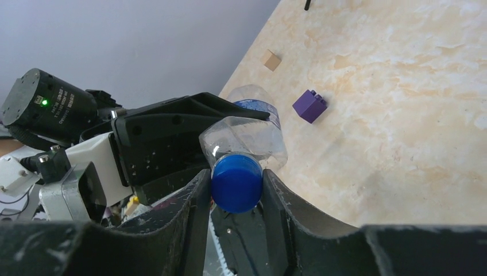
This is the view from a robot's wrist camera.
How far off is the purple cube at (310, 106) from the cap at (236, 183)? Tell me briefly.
Around 290 millimeters, point to point.
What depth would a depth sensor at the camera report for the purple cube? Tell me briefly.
Somewhere near 394 millimeters.
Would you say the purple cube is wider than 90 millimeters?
No.
